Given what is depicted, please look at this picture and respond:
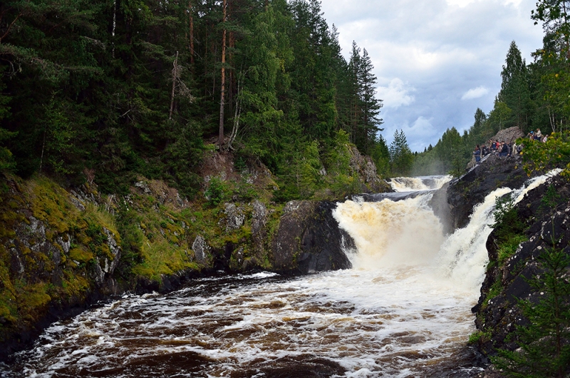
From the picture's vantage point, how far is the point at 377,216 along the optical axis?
2509 cm

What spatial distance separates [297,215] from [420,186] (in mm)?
30862

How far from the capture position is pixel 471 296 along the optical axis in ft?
45.5

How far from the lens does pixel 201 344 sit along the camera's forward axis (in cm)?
1016

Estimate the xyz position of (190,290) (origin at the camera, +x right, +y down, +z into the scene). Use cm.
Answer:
(-407, 438, 1652)

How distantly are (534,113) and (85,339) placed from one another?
59619 millimetres

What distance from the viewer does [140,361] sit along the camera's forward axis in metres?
8.99

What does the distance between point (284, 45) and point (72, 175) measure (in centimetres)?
2193

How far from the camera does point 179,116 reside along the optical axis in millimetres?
24188

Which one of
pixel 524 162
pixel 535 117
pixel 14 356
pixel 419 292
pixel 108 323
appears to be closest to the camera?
pixel 524 162

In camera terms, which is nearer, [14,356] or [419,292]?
[14,356]

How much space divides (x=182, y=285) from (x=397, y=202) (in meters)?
15.3

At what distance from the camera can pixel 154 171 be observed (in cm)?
2178

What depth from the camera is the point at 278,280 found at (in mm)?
18703

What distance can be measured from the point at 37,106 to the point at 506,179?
2213cm

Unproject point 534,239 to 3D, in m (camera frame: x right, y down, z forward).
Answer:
(6.35, 1.28, 9.77)

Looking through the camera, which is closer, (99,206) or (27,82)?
(27,82)

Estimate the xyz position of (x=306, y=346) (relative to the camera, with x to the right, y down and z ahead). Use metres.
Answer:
(0.56, 4.07, 9.87)

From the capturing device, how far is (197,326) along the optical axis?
11.7 meters

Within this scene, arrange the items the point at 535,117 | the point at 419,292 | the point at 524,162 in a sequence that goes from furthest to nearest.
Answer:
the point at 535,117 → the point at 419,292 → the point at 524,162

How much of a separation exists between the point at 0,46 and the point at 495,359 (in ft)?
46.2

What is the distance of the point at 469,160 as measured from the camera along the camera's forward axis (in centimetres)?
7262

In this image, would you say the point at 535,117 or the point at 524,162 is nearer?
the point at 524,162
